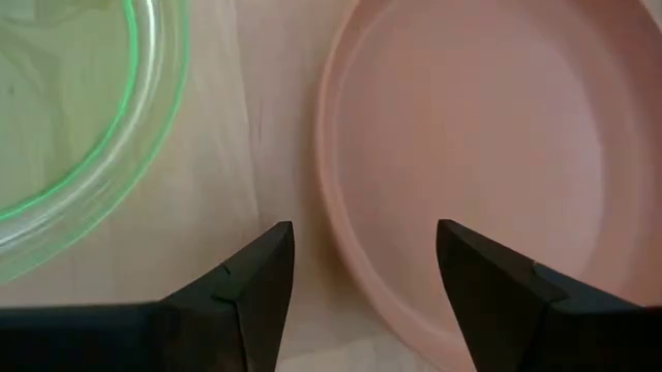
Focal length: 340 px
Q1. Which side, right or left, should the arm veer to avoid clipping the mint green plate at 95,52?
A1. Right

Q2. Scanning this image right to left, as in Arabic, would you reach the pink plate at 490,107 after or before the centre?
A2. Before

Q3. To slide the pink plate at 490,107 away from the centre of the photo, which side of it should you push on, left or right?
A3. Left

